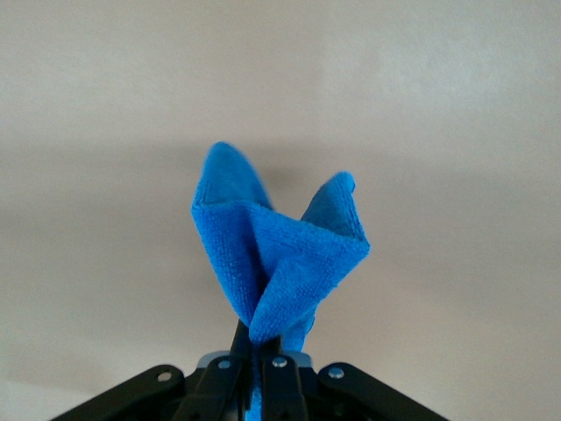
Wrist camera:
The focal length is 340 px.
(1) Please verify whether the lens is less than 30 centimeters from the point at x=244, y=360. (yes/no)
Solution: yes
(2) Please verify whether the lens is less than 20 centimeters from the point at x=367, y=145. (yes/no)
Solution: no
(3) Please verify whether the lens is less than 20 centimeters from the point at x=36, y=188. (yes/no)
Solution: no
